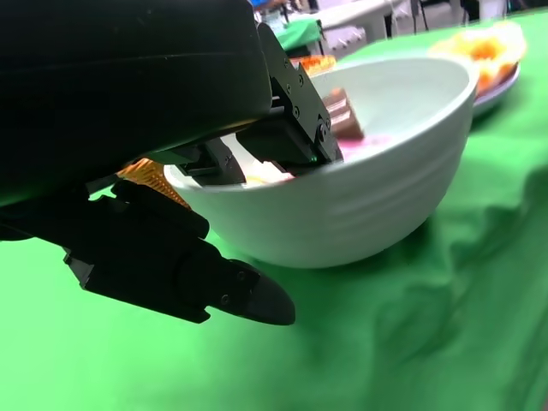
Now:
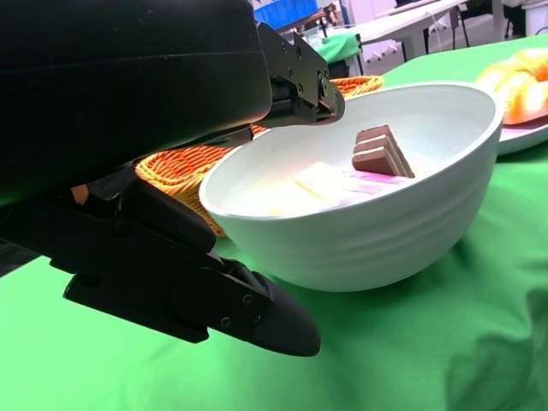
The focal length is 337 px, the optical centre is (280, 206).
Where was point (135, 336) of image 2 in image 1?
[92, 314]
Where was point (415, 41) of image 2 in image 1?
[375, 27]
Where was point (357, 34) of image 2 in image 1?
[318, 20]
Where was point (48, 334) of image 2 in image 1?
[0, 320]
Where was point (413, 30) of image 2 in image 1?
[373, 16]
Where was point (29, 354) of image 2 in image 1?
out of view
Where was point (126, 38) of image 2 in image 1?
on the gripper
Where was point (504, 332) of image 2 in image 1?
[429, 281]
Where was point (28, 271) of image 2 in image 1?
out of view
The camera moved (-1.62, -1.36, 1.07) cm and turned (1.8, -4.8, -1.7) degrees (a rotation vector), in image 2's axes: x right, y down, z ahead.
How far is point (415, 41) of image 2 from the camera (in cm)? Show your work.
In image 1: (375, 27)
Lens distortion: small
With the camera's turn undone = (375, 27) rotated by (-1.8, 4.8, 1.7) degrees = (410, 39)
Shift in x = 410 - 415 = -5 px, too small to triangulate
Depth ≈ 134.7 cm
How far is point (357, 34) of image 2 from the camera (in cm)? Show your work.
In image 1: (318, 20)
Lens distortion: small
With the camera's turn undone = (318, 20) rotated by (-1.8, 4.8, 1.7) degrees = (351, 33)
Shift in x = 351 - 357 = -6 px, too small to triangulate
Depth ≈ 110.6 cm
